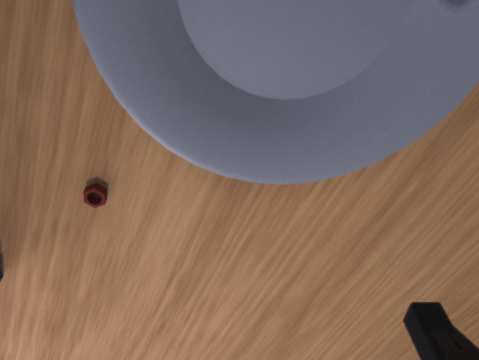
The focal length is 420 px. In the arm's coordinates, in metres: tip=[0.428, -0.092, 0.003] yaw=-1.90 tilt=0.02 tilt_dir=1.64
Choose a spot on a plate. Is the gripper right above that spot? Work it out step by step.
Plate: at (293, 65)
Spot straight below the gripper: (199, 147)
Gap right in the image: about 0.034 m
Gap up in the image: about 0.030 m
Image right, in the arm's axes = (cos(yaw), sin(yaw)) = (cos(-1.90), sin(-1.90)) = (-0.323, -0.946)
Image up, in the arm's axes = (-sin(yaw), cos(yaw)) = (0.946, -0.323)
Move = gap right * image right + gap up * image up = 0.034 * (-0.323, -0.946) + 0.030 * (0.946, -0.323) = (0.017, -0.042) m
Target = tip + move = (0.428, -0.092) + (0.017, -0.042) = (0.445, -0.134) m
Length of the move = sqrt(0.017^2 + (-0.042)^2) = 0.045 m
Lined up (within 0.02 m)? 0.045 >= 0.02, so no
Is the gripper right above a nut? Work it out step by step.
Nut: at (94, 200)
Spot straight below the gripper: (199, 147)
Gap right in the image: about -0.050 m
Gap up in the image: about -0.035 m
Image right, in the arm's axes = (cos(yaw), sin(yaw)) = (cos(-1.90), sin(-1.90)) = (-0.323, -0.946)
Image up, in the arm's axes = (-sin(yaw), cos(yaw)) = (0.946, -0.323)
Move = gap right * image right + gap up * image up = -0.050 * (-0.323, -0.946) + (-0.035) * (0.946, -0.323) = (-0.017, 0.059) m
Target = tip + move = (0.428, -0.092) + (-0.017, 0.059) = (0.411, -0.033) m
Length of the move = sqrt((-0.017)^2 + 0.059^2) = 0.061 m
Lined up (within 0.02 m)? 0.061 >= 0.02, so no
